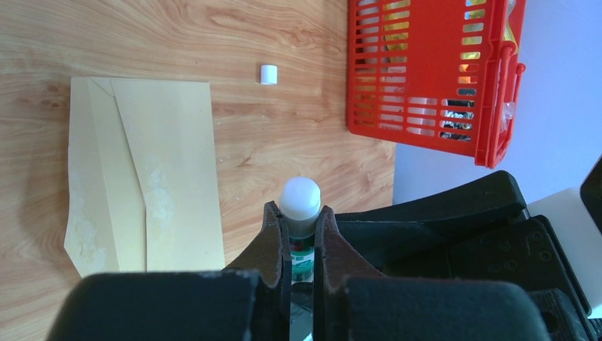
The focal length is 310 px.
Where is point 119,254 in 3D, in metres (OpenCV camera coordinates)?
(-0.163, 0.071, 0.265)

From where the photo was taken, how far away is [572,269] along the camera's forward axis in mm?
137

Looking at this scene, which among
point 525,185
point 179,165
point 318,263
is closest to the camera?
point 318,263

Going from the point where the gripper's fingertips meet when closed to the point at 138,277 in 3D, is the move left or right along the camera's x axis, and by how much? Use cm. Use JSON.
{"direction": "left", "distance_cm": 1.7}

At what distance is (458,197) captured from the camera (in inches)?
6.51

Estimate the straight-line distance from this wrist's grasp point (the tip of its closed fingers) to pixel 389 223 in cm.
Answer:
5.1

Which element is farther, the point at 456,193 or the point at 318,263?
the point at 456,193

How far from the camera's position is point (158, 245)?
0.963 feet

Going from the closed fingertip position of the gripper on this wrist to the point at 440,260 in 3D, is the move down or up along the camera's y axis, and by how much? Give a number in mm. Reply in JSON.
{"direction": "down", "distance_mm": 33}

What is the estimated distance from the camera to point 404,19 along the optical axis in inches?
17.68

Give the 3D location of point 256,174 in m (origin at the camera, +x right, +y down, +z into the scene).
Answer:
(-0.063, 0.001, 0.391)

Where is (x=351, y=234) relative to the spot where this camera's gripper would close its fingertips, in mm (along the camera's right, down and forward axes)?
(26, 17, 23)

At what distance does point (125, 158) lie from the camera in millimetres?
260

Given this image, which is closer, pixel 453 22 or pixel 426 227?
pixel 426 227

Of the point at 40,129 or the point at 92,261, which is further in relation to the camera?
the point at 92,261

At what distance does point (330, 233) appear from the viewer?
4.17 inches

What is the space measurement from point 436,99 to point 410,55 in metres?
0.078

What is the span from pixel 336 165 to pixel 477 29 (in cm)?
28.6

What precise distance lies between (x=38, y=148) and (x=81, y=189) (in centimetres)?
4.0

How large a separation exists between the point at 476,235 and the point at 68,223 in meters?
0.283

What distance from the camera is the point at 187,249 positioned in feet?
1.050

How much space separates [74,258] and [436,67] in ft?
1.526

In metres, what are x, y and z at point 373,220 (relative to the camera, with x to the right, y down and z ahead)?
(0.037, 0.026, 0.169)

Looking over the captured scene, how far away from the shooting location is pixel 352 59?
0.520m

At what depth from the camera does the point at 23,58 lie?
0.200 meters

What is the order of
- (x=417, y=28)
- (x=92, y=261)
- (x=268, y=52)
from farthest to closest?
(x=417, y=28), (x=268, y=52), (x=92, y=261)

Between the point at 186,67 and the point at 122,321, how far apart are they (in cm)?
30.4
